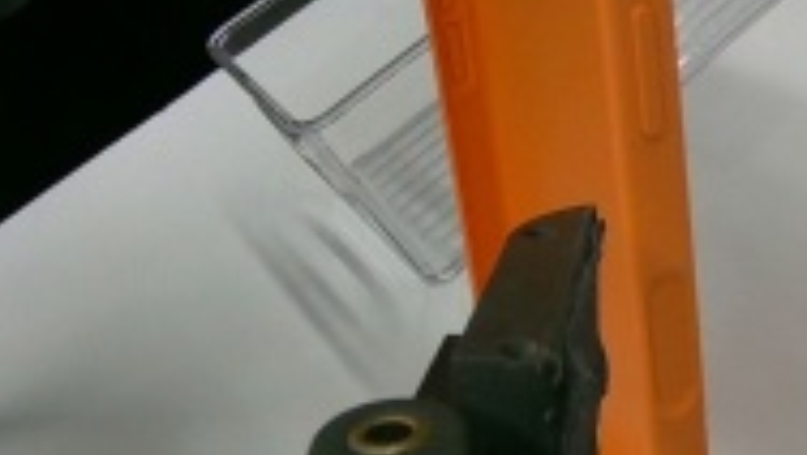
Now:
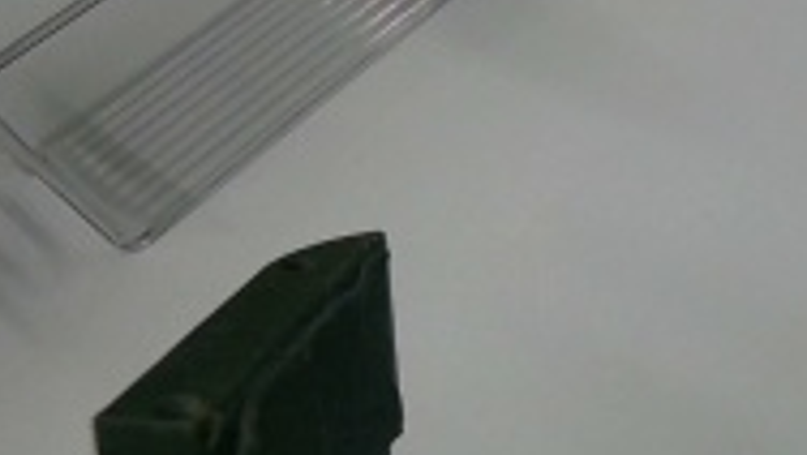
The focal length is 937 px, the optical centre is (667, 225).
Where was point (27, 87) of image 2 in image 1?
[364, 127]
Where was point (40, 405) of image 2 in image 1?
hidden
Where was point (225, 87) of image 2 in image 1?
hidden
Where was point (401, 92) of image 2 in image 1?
[696, 131]
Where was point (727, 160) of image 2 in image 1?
out of view
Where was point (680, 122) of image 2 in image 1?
out of view
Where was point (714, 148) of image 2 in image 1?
out of view
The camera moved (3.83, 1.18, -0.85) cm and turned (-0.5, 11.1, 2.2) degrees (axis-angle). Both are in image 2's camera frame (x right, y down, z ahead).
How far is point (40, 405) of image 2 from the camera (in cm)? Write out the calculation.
In image 1: hidden, so can't triangulate
Estimated depth: about 25.9 cm
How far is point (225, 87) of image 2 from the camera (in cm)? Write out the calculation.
In image 1: hidden, so can't triangulate
Estimated depth: about 34.0 cm
